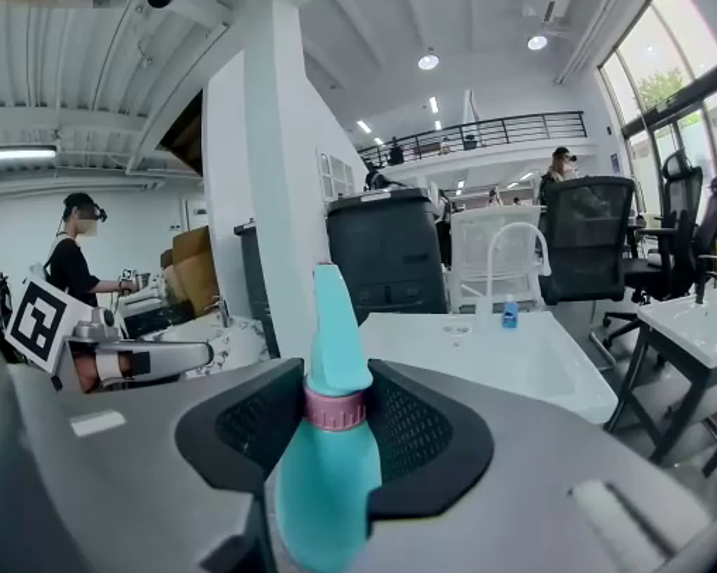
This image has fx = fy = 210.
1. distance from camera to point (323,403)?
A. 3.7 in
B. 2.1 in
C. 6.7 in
A
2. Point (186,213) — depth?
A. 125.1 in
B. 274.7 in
A
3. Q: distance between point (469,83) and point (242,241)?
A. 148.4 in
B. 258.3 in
B
